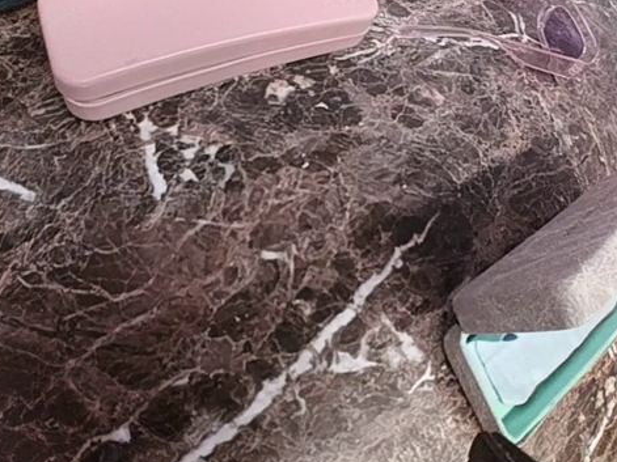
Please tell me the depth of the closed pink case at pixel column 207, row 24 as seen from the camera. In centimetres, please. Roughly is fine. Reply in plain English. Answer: It's 18 centimetres away.
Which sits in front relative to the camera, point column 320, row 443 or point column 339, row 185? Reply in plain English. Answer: Closer: point column 320, row 443
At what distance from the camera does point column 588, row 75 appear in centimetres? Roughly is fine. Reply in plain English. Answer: Maybe 31 centimetres.
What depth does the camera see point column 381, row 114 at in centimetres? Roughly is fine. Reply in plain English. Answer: Somewhere near 23 centimetres.
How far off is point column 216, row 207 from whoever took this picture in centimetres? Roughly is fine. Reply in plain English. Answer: Maybe 18 centimetres.
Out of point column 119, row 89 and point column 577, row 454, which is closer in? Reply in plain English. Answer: Point column 119, row 89 is in front.
